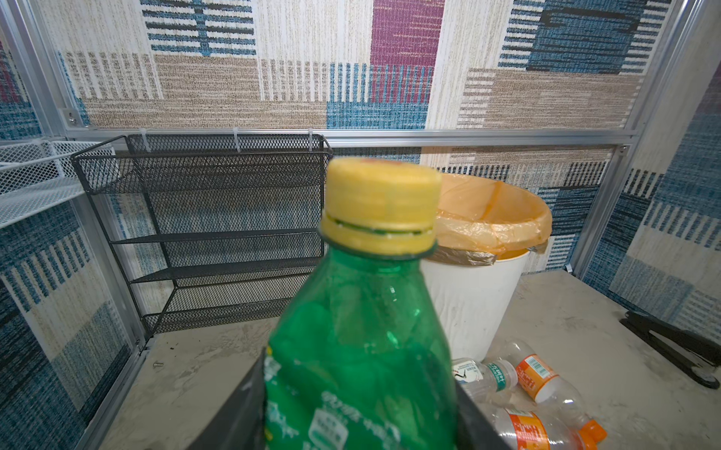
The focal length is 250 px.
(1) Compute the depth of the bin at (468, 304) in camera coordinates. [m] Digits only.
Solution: 0.395
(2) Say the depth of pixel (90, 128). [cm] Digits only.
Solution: 41.0
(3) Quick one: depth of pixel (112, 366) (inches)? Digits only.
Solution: 19.5
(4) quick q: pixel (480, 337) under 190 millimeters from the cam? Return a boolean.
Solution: False
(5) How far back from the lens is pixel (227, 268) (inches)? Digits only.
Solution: 21.4
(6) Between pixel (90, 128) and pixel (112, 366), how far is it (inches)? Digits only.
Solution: 16.6
